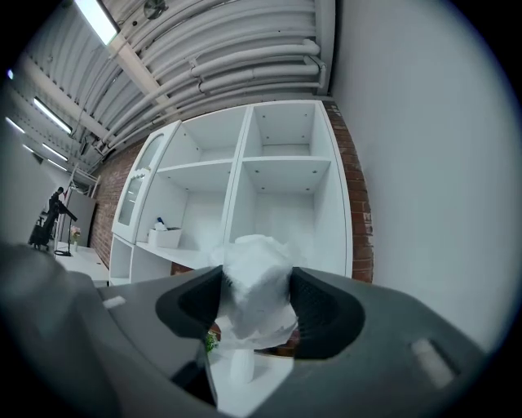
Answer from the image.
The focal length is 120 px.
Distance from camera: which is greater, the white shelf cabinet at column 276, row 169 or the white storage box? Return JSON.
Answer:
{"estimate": "white storage box"}
